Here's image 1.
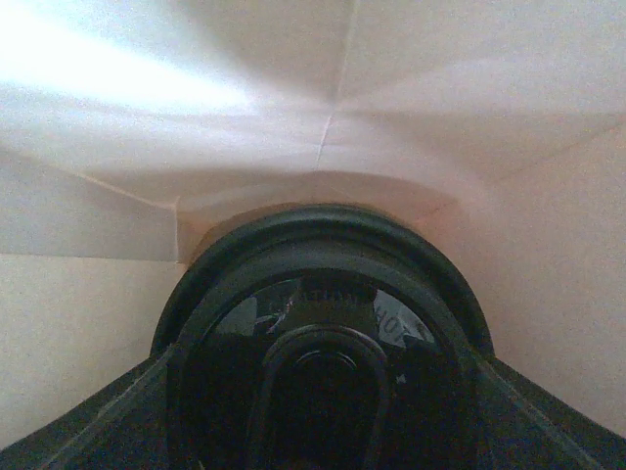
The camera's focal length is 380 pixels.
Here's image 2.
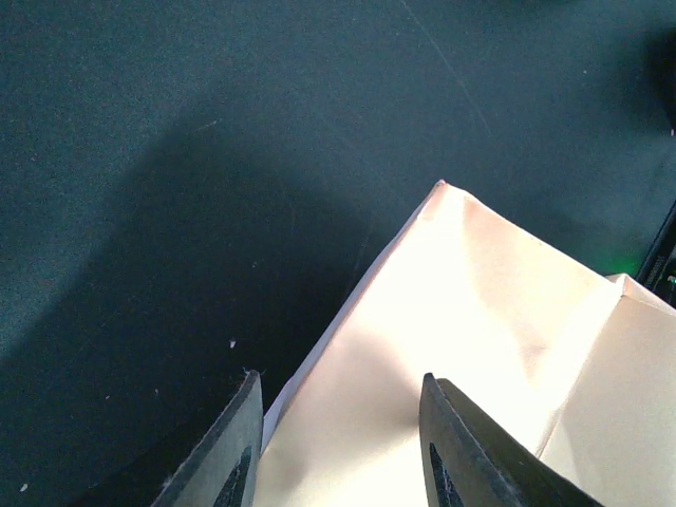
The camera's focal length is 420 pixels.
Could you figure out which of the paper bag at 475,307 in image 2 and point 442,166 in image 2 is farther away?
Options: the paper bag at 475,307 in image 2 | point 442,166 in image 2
point 442,166 in image 2

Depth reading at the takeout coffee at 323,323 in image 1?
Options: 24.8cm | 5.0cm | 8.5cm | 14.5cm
8.5cm

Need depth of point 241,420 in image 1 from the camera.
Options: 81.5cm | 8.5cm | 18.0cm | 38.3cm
8.5cm

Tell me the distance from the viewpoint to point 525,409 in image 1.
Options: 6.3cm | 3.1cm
6.3cm

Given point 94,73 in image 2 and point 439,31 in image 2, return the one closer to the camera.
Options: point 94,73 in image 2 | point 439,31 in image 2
point 94,73 in image 2

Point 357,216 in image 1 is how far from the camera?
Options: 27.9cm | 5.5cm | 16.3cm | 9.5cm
9.5cm

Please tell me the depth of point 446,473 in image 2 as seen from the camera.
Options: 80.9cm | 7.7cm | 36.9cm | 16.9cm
7.7cm

